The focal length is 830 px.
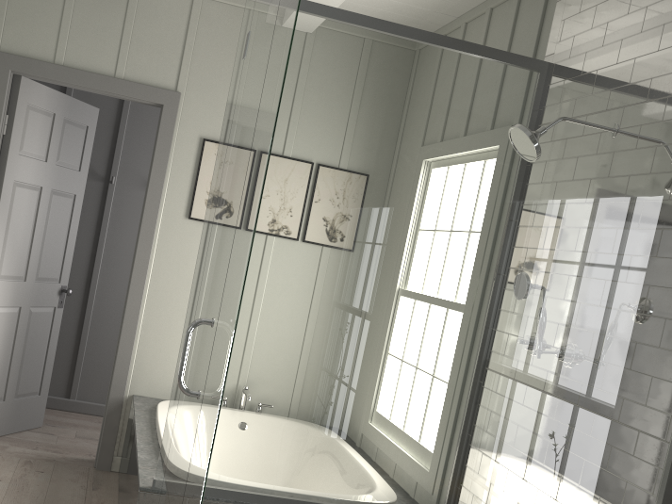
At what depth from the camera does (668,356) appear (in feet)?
7.19

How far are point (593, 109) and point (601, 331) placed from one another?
0.54m

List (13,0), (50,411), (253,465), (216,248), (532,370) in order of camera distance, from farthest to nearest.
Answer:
(50,411)
(13,0)
(216,248)
(532,370)
(253,465)

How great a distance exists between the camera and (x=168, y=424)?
296cm

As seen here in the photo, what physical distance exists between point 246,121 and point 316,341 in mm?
771

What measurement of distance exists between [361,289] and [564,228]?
530 millimetres

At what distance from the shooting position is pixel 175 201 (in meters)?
4.69

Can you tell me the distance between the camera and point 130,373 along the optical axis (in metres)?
4.65

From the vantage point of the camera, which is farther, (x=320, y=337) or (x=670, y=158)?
(x=670, y=158)

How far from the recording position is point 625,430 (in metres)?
2.17

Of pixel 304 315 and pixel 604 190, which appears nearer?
pixel 304 315

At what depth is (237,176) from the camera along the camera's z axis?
7.83 ft

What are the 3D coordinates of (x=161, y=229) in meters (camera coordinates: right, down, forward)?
(-0.99, -0.13, 4.68)

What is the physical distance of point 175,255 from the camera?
4701 mm

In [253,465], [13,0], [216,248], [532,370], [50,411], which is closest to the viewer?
[253,465]

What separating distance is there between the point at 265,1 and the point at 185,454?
1.36 metres

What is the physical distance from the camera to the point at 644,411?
7.16ft

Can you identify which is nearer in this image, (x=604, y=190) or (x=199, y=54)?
(x=604, y=190)

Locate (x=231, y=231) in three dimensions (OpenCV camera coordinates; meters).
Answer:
(-0.29, -0.06, 2.28)

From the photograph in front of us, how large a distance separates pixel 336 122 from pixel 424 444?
80 centimetres

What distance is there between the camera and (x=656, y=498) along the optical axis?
7.23ft

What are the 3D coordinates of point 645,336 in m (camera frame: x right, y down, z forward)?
(0.78, 0.22, 2.17)

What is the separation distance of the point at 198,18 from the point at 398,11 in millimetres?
2945
